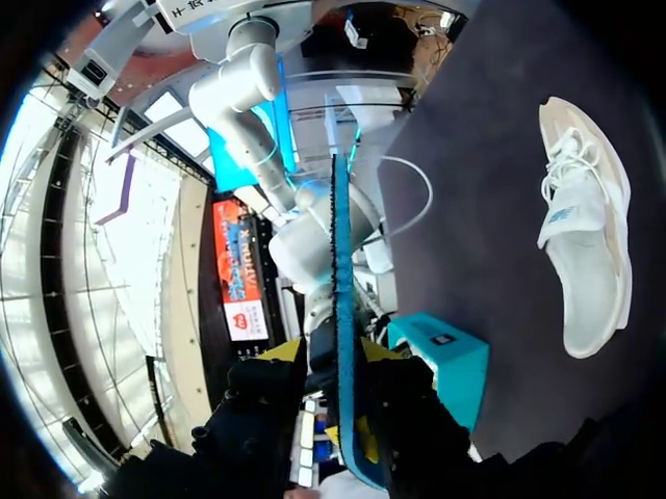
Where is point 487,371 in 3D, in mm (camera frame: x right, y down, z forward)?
(356, 266, 353)

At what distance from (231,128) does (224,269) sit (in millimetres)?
6656

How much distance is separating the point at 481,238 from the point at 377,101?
1.799 m

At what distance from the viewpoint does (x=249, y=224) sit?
21.133 ft

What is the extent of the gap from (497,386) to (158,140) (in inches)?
216.91

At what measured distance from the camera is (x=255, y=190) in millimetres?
5705

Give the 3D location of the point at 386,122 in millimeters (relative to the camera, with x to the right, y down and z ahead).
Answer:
(573, -1367, 1924)

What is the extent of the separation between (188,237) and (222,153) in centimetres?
467.0

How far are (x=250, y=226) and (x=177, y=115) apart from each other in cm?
521.8

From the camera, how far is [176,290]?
4470 millimetres

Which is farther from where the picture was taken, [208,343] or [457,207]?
[208,343]

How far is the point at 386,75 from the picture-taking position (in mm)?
1374

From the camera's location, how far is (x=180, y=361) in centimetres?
406.0

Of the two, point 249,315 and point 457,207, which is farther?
point 249,315

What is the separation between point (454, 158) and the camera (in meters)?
0.417

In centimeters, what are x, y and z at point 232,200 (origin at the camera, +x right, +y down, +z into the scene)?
(-306.5, -170.2, 624.1)

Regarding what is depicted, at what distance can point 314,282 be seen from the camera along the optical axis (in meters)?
0.323

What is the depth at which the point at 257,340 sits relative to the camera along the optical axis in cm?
650.4

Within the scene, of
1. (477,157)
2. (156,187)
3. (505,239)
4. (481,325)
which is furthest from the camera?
(156,187)

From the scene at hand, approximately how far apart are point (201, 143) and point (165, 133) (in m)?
0.779

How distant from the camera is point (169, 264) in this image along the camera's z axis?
4.424 m

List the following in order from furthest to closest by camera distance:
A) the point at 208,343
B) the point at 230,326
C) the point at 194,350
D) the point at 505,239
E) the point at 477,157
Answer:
1. the point at 230,326
2. the point at 208,343
3. the point at 194,350
4. the point at 477,157
5. the point at 505,239
